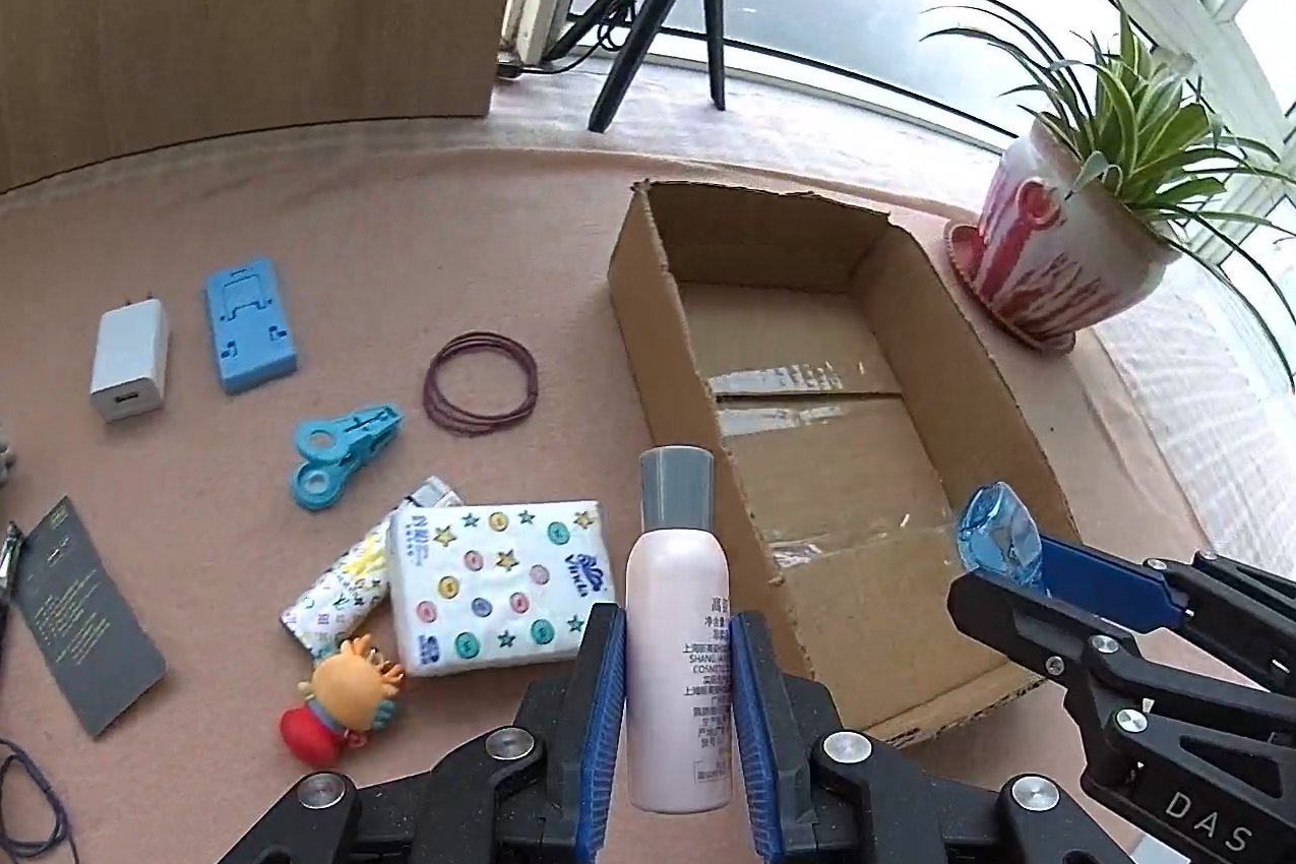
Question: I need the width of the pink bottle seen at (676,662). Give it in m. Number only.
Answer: 0.018

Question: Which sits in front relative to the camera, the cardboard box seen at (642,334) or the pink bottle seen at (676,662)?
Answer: pink bottle

